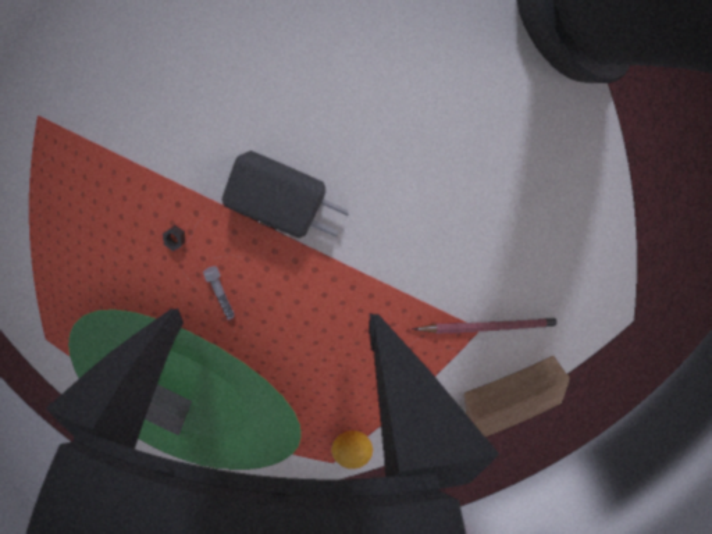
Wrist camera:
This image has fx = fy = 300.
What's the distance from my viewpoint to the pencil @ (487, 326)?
In camera coordinates, the pencil @ (487, 326) has a depth of 19.9 centimetres.
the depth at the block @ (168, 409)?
The block @ (168, 409) has a depth from the camera of 20.4 centimetres.
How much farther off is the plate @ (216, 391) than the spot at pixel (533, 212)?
Relative to the spot at pixel (533, 212), the plate @ (216, 391) is further back by 5.3 centimetres.
